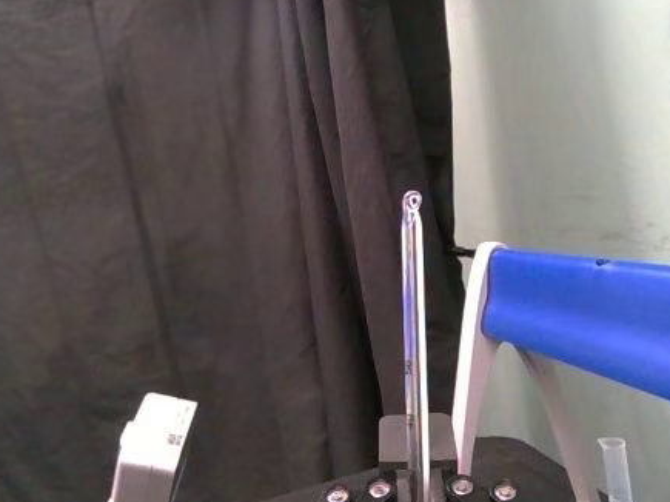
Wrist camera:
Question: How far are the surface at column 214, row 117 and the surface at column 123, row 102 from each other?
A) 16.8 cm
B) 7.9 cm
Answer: A) 16.8 cm

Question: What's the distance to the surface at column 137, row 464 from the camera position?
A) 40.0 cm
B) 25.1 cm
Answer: B) 25.1 cm

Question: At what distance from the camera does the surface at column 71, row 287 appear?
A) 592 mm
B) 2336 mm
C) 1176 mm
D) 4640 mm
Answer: C) 1176 mm

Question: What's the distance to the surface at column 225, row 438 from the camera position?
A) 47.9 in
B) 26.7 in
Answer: A) 47.9 in

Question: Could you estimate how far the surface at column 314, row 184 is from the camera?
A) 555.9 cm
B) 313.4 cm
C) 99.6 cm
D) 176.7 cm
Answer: C) 99.6 cm

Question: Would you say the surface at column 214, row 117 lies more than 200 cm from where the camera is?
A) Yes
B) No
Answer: B) No

